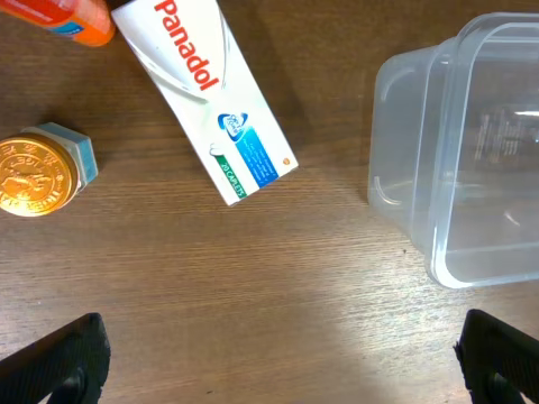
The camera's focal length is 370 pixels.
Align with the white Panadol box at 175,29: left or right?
left

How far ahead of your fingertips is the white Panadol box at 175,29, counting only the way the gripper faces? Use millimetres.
137 mm

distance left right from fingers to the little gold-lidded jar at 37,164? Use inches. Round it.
left by 5 in

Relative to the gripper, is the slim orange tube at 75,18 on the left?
yes

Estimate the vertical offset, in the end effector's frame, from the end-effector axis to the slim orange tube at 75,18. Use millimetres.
up by 75 mm

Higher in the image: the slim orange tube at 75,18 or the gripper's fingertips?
the slim orange tube at 75,18

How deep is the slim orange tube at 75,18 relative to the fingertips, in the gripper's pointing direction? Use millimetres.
90 mm

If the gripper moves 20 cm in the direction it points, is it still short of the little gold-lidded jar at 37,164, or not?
no

